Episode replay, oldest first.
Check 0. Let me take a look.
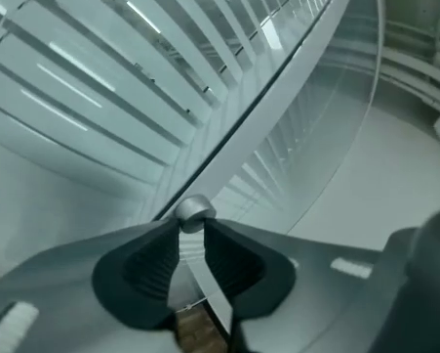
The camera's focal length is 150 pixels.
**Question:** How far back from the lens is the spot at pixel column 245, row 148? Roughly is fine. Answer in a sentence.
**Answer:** The spot at pixel column 245, row 148 is at a depth of 110 millimeters.

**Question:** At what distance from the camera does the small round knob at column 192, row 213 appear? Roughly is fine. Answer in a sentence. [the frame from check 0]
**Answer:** The range from the camera to the small round knob at column 192, row 213 is 114 millimeters.

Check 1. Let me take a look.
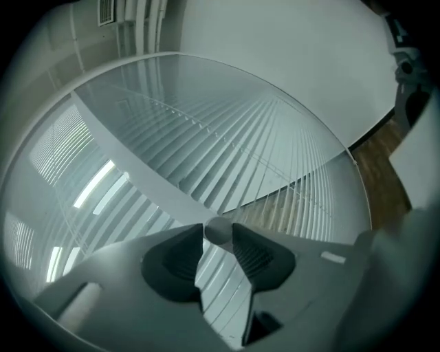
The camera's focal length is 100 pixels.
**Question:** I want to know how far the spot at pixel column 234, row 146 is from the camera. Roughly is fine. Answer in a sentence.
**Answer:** The range from the camera to the spot at pixel column 234, row 146 is 225 millimeters.

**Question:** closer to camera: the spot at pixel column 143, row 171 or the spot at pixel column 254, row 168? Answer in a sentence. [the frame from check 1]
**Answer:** Looking at the spot at pixel column 143, row 171 and the spot at pixel column 254, row 168, the camera sits closer to the spot at pixel column 143, row 171.

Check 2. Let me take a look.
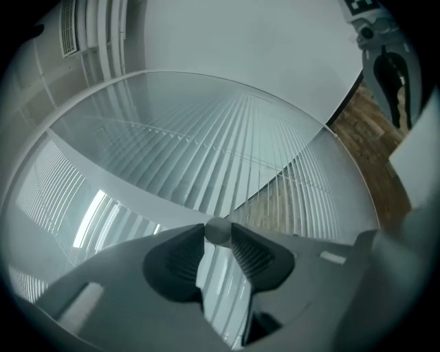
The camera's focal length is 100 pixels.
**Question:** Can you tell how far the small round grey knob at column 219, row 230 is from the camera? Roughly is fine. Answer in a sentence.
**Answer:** Seen from the camera, the small round grey knob at column 219, row 230 lies at a depth of 101 millimeters.

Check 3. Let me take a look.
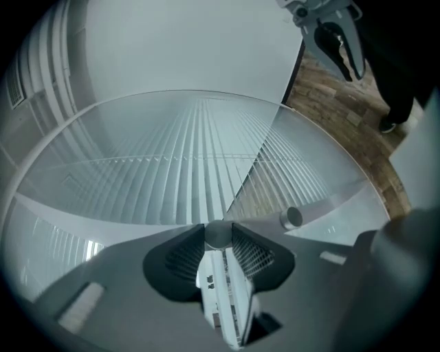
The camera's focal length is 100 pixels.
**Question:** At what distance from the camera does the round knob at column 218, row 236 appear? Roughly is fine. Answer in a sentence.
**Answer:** From the look of it, the round knob at column 218, row 236 is 99 millimeters from the camera.

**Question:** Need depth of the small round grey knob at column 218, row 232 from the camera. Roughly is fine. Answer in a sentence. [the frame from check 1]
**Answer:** Relative to the camera, the small round grey knob at column 218, row 232 sits at a depth of 100 millimeters.

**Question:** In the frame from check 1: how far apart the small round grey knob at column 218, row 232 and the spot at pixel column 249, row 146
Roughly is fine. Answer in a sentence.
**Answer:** The estimated distance from the spot at pixel column 249, row 146 to the small round grey knob at column 218, row 232 is 201 millimeters.

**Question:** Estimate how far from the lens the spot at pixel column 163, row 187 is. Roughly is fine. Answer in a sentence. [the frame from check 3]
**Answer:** The range from the camera to the spot at pixel column 163, row 187 is 169 millimeters.

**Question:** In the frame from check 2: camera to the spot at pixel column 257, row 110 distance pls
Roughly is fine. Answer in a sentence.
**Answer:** From the look of it, the spot at pixel column 257, row 110 is 427 millimeters from the camera.

